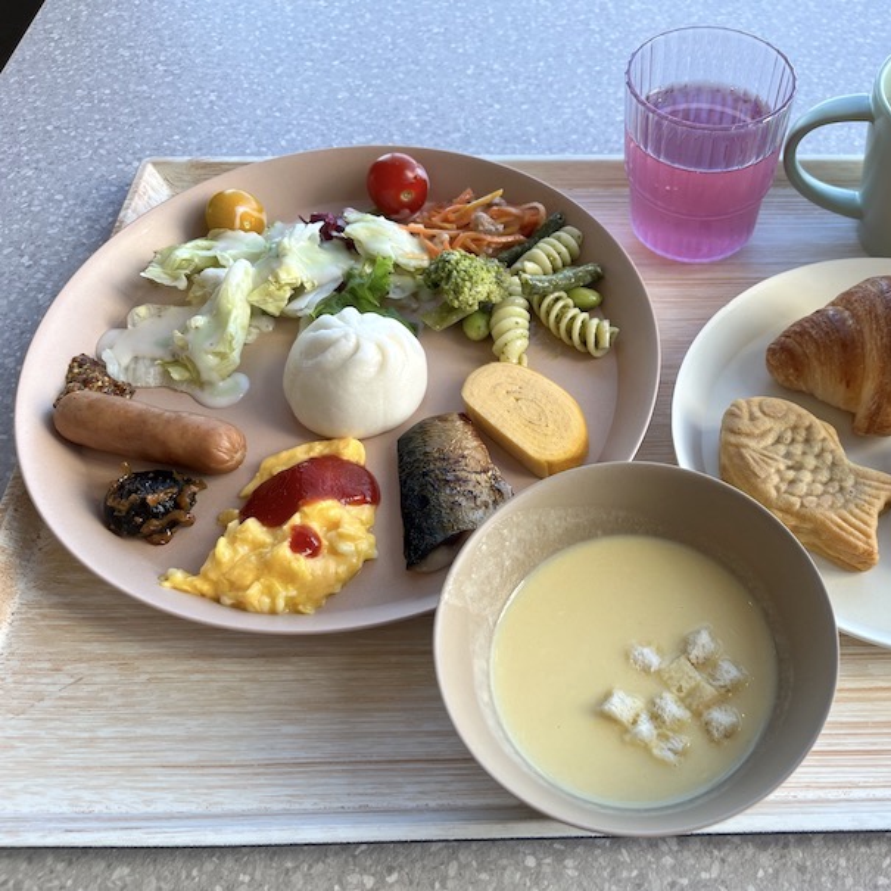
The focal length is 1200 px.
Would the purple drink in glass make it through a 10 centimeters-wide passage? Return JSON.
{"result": true}
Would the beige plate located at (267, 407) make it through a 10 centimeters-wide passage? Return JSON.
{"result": false}
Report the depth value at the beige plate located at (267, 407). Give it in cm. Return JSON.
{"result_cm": 46.2}
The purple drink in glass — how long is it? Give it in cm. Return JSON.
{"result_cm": 9.7}
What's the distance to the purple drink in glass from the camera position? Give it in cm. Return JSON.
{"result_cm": 47.7}
